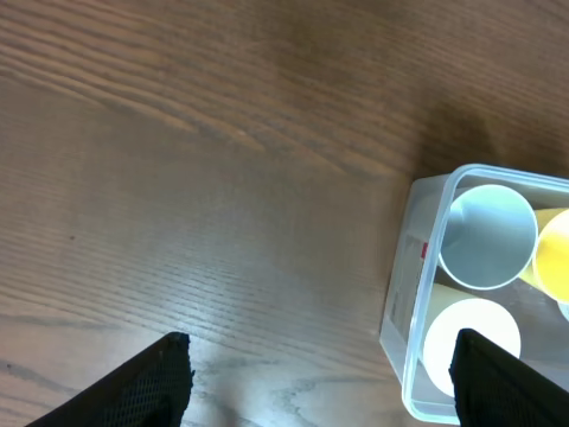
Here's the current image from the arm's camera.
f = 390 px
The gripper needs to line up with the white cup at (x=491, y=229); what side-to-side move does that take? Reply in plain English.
The lateral move that lines the hand up with the white cup at (x=491, y=229) is 14.8 centimetres right.
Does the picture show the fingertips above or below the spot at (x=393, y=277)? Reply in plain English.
In the picture, the fingertips are below the spot at (x=393, y=277).
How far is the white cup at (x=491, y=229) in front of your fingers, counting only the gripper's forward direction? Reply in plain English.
Only counting the approach direction, the white cup at (x=491, y=229) is forward of the fingertip plane by 21.1 centimetres.
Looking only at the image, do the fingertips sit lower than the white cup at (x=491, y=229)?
Yes.
